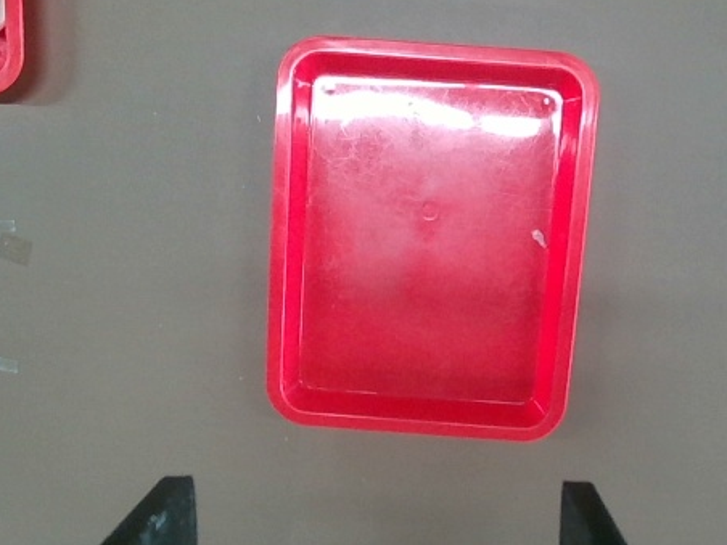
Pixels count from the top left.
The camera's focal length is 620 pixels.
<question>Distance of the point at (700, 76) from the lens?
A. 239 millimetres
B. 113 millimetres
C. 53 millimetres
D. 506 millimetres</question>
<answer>D. 506 millimetres</answer>
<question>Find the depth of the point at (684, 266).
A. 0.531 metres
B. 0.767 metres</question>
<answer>A. 0.531 metres</answer>
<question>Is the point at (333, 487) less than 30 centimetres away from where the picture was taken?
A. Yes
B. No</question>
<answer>B. No</answer>
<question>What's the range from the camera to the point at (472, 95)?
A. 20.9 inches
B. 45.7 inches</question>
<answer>A. 20.9 inches</answer>
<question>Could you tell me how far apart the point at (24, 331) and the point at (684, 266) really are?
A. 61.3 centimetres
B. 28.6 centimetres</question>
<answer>A. 61.3 centimetres</answer>
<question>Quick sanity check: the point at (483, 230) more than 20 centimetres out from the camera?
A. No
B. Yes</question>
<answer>B. Yes</answer>
